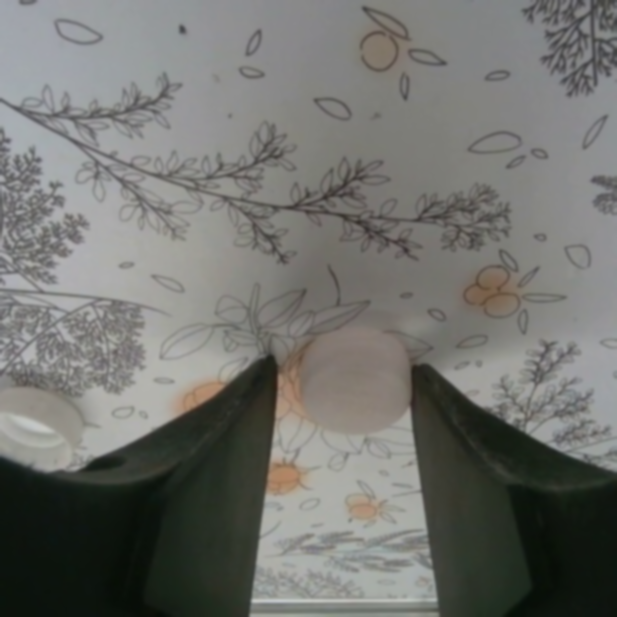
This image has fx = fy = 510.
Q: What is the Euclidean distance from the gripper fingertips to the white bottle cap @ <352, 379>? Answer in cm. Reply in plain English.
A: Distance from the fingertips to the white bottle cap @ <352, 379>: 0.9 centimetres.
